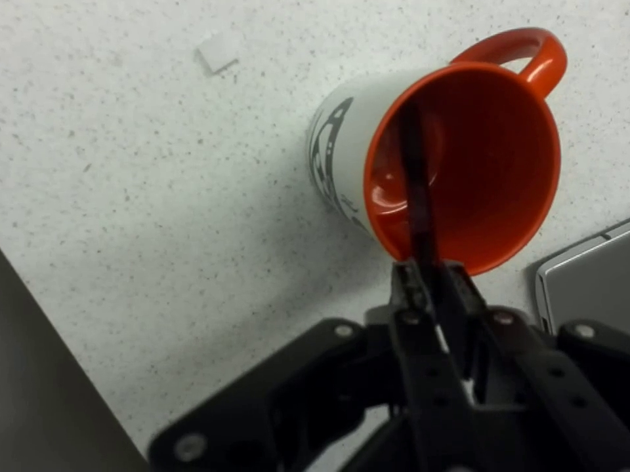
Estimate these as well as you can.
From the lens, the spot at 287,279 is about 27.8 cm away.
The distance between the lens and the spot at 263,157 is 25.7 cm.
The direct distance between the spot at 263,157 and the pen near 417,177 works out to 9.4 cm.
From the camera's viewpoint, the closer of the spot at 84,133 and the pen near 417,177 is the pen near 417,177.
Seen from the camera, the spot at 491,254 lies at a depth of 19.6 cm.
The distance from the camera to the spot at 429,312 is 13.3 cm.
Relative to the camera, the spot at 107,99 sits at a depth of 23.4 cm.
